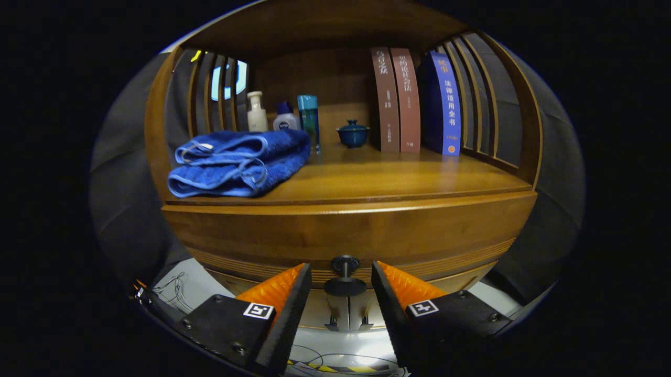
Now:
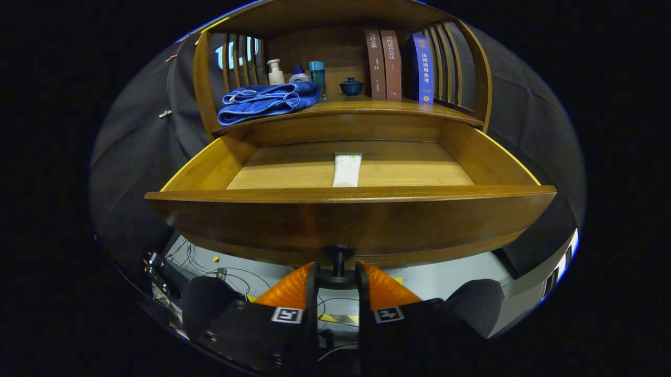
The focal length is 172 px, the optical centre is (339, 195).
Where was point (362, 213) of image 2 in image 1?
on the gripper
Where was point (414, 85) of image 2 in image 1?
[435, 127]
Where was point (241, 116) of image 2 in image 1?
[193, 188]
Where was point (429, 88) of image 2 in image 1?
[455, 133]
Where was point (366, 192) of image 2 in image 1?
moved
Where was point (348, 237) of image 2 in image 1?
moved
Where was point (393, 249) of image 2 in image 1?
moved
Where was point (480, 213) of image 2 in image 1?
on the gripper
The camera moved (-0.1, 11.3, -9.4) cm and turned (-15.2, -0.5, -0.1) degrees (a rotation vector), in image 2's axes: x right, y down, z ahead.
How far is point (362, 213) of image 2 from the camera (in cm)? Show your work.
Match in image 1: it moves with the camera, so can't triangulate
Depth: about 10.6 cm
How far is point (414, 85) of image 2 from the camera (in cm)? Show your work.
Match in image 1: (435, 127)
Lens distortion: too large to triangulate
Depth: about 33.5 cm
